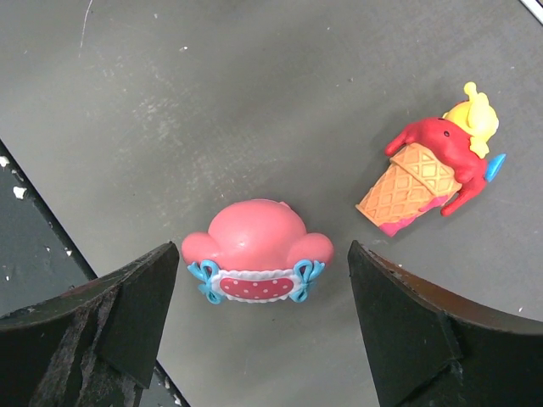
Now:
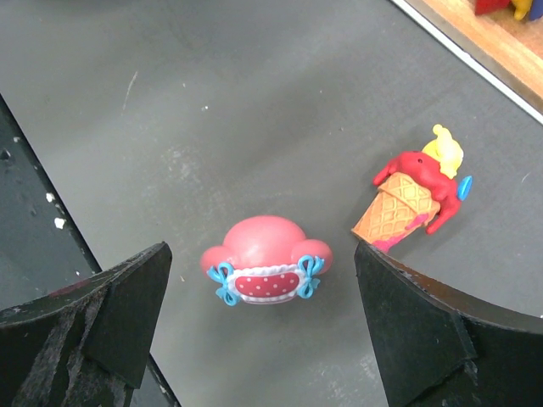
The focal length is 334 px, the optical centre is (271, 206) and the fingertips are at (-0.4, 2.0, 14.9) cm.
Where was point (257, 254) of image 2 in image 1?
[247, 254]
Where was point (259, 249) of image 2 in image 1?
[249, 248]
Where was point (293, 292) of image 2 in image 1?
[286, 296]
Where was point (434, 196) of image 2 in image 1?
[458, 177]
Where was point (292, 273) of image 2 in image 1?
[286, 279]
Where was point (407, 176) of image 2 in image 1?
[428, 151]
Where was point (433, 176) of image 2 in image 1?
[461, 154]
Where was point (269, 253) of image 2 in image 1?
[261, 254]
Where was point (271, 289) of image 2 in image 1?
[261, 293]
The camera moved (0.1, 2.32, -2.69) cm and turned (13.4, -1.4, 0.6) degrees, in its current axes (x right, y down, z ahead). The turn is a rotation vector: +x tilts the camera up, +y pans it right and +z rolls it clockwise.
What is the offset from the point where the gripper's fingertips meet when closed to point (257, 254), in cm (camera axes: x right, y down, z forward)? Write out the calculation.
Same point in image 1: (247, 254)
Lens distortion: small
Without the rotation = (247, 254) rotated by (-13.4, 1.4, -0.6) degrees = (255, 338)
Parallax in y = 338 - 254 = 84 px
Pixels from centre = 338 - 206 = 132 px
Depth = (focal length * move down - pixels from centre * move ahead) / parallax = (334 * 2.32 - 132 * (-2.69)) / 84 = (774.88 - (-355.08)) / 84 = 1129.96 / 84 = 13.5 cm
Right of the camera = (x - centre x) * depth / focal length = (257 - 271) * 13.5 / 334 = -0.6 cm
Down from the camera = (y - centre y) * depth / focal length = (254 - 206) * 13.5 / 334 = 1.9 cm
Offset = (right, down, depth) - fingertips = (-0.6, 1.9, 13.5) - (-0.4, 2.0, 14.9) = (-0.2, -0.1, -1.4) cm
Between the fingers? maybe
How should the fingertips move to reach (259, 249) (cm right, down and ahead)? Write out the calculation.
Same point in image 1: (249, 248)
Lens distortion: small
Without the rotation = (249, 248) rotated by (-13.4, 1.4, -0.6) degrees = (257, 331)
Parallax in y = 331 - 249 = 82 px
Pixels from centre = 331 - 206 = 125 px
Depth = (focal length * move down - pixels from centre * move ahead) / parallax = (334 * 2.32 - 125 * (-2.69)) / 82 = (774.88 - (-336.25)) / 82 = 1111.13 / 82 = 13.6 cm
Right of the camera = (x - centre x) * depth / focal length = (259 - 271) * 13.6 / 334 = -0.5 cm
Down from the camera = (y - centre y) * depth / focal length = (249 - 206) * 13.6 / 334 = 1.8 cm
Offset = (right, down, depth) - fingertips = (-0.5, 1.8, 13.6) - (-0.4, 2.0, 14.9) = (-0.1, -0.2, -1.3) cm
Between the fingers? maybe
